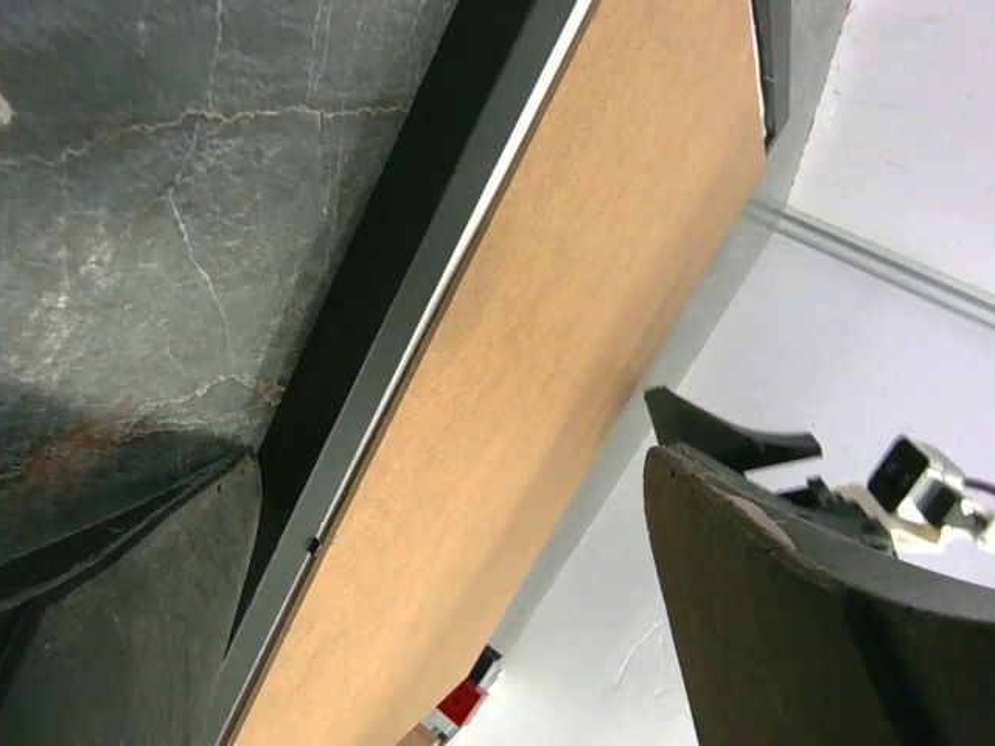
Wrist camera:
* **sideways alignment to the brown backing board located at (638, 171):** right 69 millimetres
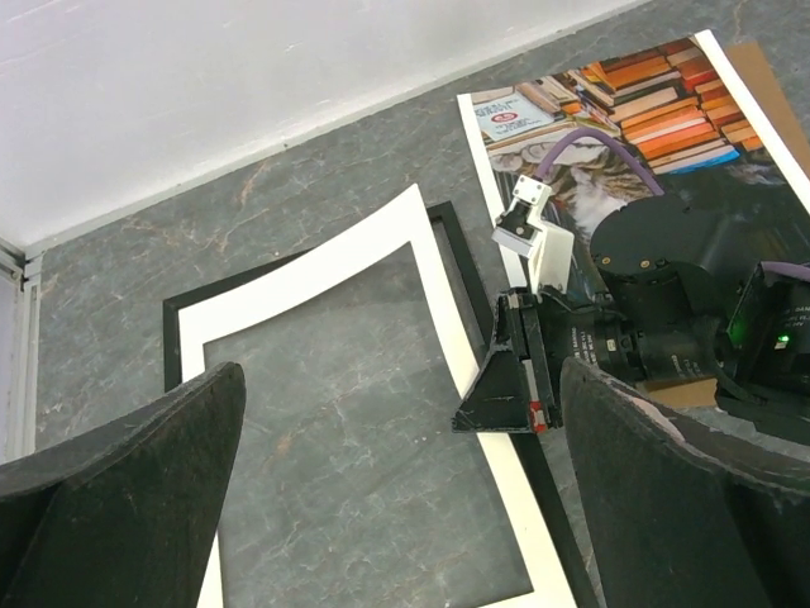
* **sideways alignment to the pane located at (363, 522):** left 35 millimetres
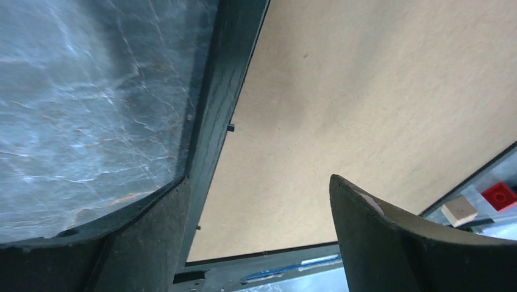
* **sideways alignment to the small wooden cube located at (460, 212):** right 290 millimetres
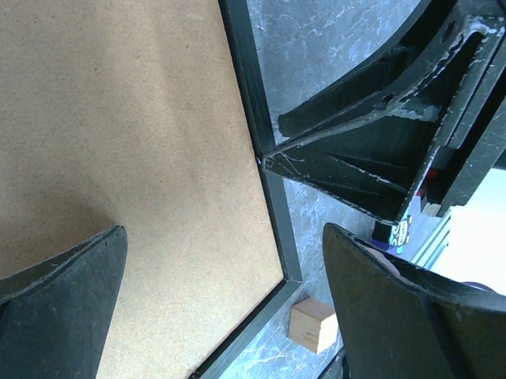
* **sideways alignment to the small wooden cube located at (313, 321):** right 72 millimetres
